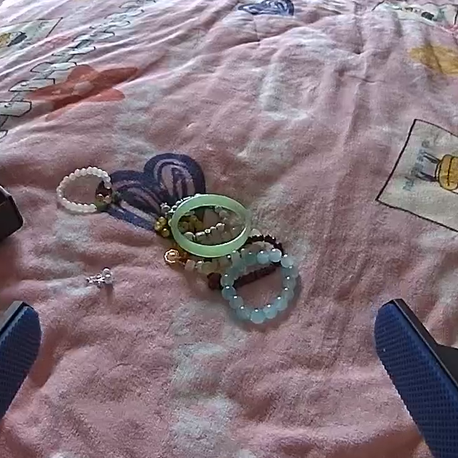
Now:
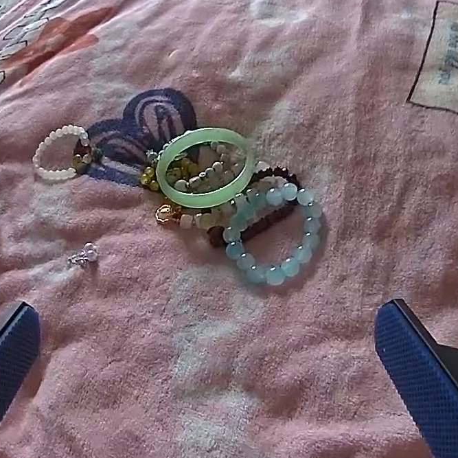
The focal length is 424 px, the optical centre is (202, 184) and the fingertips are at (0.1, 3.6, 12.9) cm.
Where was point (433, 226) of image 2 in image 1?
[382, 295]
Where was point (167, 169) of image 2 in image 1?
[179, 221]
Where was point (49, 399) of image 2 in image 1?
[60, 389]
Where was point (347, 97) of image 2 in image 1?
[329, 189]
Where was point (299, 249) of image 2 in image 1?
[278, 299]
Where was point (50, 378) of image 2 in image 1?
[61, 372]
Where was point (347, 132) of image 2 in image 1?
[326, 217]
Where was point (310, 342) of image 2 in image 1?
[281, 367]
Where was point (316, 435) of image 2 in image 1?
[282, 434]
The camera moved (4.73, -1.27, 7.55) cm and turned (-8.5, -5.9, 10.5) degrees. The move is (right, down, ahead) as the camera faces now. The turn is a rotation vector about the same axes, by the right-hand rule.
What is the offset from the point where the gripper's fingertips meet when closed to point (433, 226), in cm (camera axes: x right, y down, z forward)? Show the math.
Same point in image 1: (382, 295)
Lens distortion: too large to triangulate
Depth by eye ≈ 23.3 cm
Right of the camera ≈ 14.3 cm
Down from the camera ≈ 2.6 cm
Offset = (right, down, depth) - fingertips = (14.3, 2.6, 23.3) - (0.1, 3.6, 12.9) = (14.2, -1.0, 10.4) cm
Between the fingers? no
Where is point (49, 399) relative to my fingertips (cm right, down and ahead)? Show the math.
Same point in image 1: (60, 389)
Lens distortion: too large to triangulate
Depth by eye ≈ 23.5 cm
Right of the camera ≈ -9.9 cm
Down from the camera ≈ 13.8 cm
Offset = (right, down, depth) - fingertips = (-9.9, 13.8, 23.5) - (0.1, 3.6, 12.9) = (-10.0, 10.2, 10.6) cm
Between the fingers? no
